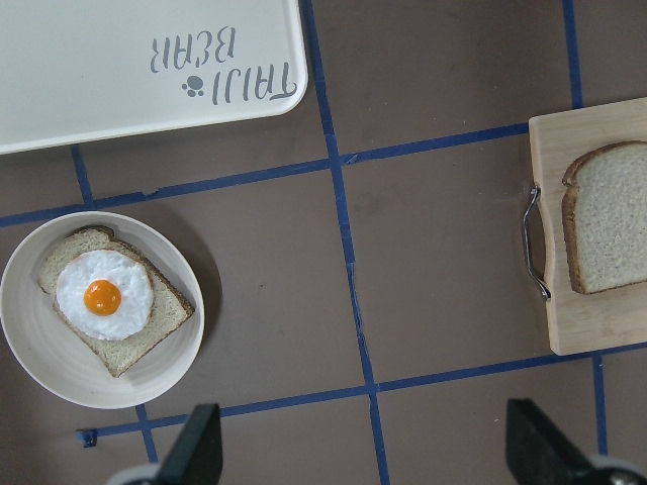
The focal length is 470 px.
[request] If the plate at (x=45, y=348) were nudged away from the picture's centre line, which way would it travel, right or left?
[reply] left
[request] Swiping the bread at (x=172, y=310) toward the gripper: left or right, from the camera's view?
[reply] right
